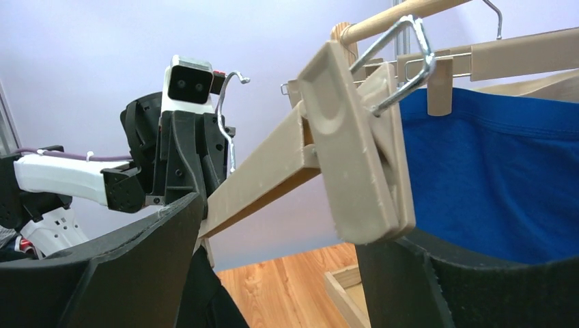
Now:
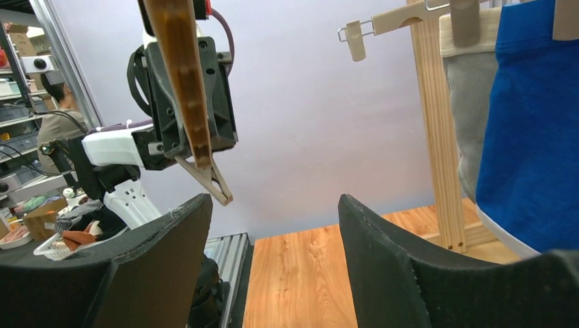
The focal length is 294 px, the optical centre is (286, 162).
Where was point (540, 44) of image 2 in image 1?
[421, 116]
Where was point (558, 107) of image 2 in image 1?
[435, 159]
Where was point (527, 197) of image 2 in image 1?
[421, 223]
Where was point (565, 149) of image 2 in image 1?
[440, 187]
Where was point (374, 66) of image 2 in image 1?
hidden
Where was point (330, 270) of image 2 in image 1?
[266, 305]
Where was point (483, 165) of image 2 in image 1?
hidden
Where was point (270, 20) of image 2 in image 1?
[217, 67]
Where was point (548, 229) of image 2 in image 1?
hidden
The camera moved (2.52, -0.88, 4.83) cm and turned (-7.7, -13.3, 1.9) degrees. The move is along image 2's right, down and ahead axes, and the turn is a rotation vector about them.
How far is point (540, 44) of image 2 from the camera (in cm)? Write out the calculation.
Match in image 1: (421, 116)
Lens distortion: small
With the camera's turn undone = (421, 116) rotated by (7.7, 13.3, -1.9) degrees = (520, 57)
Shift in x = 520 - 540 = -20 px
Pixels from centre = 520 - 286 = 234 px
Depth = (focal length * move right - pixels from centre * move ahead) / shift = (294 * 2.52 - 234 * 4.83) / (-20) = (740.88 - 1130.22) / (-20) = -389.34 / (-20) = 19.5 cm
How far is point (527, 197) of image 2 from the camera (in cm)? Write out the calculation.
Match in image 1: (421, 223)
Lens distortion: small
With the camera's turn undone = (421, 223) rotated by (7.7, 13.3, -1.9) degrees = (513, 182)
Shift in y = 182 - 197 = -15 px
Pixels from centre = 182 - 162 = 20 px
Depth = (focal length * move down - pixels from centre * move ahead) / shift = (294 * (-0.88) - 20 * 4.83) / (-15) = (-258.72 - 96.6) / (-15) = -355.32 / (-15) = 23.7 cm
